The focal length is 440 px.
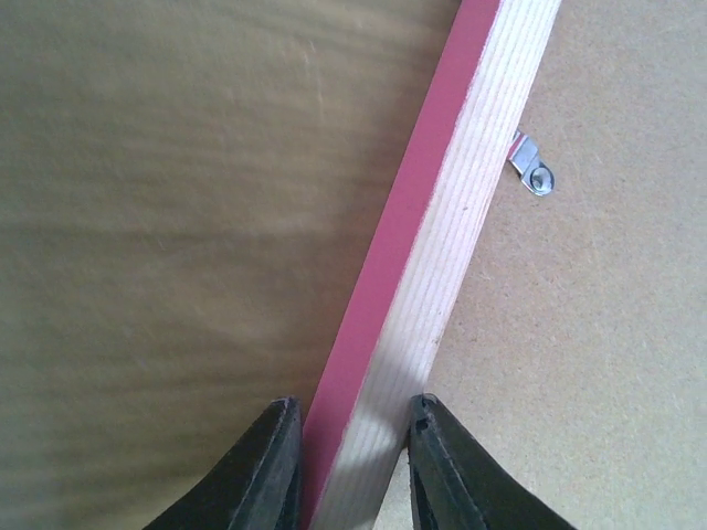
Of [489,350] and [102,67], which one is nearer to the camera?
[102,67]

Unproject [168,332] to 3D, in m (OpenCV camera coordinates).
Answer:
(-0.037, 0.013, 0.087)

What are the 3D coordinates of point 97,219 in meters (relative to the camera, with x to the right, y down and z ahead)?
(-0.048, -0.010, 0.081)

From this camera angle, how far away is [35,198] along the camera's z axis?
0.08 m

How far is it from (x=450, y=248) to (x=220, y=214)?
0.05 m

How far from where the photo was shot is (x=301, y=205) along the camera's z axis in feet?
0.31

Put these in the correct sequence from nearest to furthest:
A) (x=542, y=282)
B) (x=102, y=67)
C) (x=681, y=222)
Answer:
(x=102, y=67), (x=542, y=282), (x=681, y=222)

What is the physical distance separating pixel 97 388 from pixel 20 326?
1.8 centimetres

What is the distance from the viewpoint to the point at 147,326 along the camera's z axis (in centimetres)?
8.6

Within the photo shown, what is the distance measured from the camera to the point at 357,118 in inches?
3.87

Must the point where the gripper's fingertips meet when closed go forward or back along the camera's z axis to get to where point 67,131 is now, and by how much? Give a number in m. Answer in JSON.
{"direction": "back", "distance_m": 0.017}

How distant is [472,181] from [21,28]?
87 millimetres

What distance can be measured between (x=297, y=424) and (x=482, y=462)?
0.04 m

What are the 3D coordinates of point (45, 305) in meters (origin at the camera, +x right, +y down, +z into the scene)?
(-0.056, 0.007, 0.079)

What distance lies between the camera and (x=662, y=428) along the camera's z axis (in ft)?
0.49

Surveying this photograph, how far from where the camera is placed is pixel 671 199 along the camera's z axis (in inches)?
5.60

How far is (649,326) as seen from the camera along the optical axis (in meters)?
0.14

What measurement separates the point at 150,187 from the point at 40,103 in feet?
0.07

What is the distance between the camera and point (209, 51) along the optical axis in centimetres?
8.5

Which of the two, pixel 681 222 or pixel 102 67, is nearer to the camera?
pixel 102 67

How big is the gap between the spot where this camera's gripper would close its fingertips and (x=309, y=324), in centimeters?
2.4

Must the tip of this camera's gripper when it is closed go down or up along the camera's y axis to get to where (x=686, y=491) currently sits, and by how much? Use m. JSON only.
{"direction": "down", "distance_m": 0.047}

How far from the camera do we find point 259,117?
0.09 meters

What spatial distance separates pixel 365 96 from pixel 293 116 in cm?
1.8

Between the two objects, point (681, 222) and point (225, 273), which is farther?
point (681, 222)

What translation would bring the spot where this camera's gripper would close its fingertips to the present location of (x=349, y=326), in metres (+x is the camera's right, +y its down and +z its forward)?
(-0.001, -0.022, 0.001)

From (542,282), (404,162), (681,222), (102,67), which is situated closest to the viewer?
(102,67)
